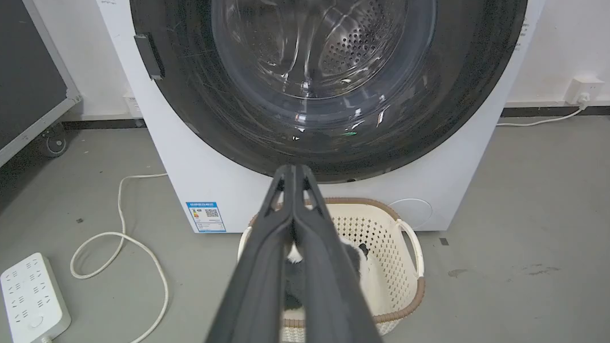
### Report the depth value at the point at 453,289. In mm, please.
585 millimetres

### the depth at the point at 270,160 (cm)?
46.2 centimetres

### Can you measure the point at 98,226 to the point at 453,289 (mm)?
894 millimetres

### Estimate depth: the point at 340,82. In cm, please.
45.6 centimetres

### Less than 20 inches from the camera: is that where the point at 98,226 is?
no

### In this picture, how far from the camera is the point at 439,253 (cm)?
64.8 centimetres

